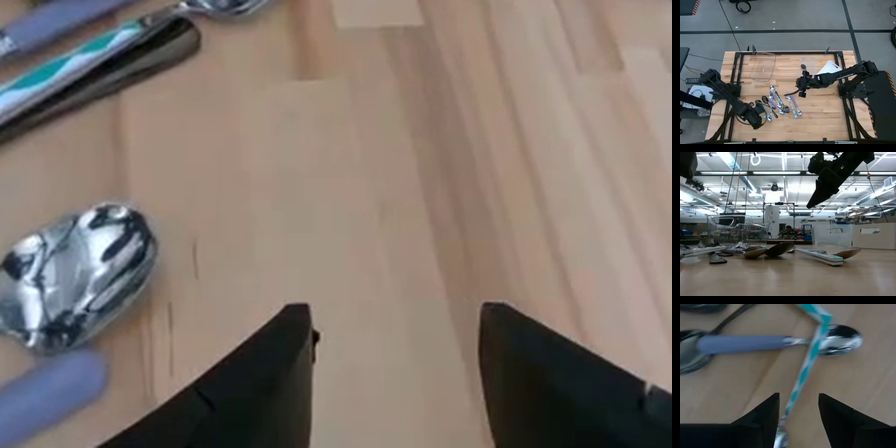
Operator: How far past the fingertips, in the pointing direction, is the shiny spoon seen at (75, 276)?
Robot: 9.5 cm
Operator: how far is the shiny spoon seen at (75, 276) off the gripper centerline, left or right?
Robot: 9.7 cm left
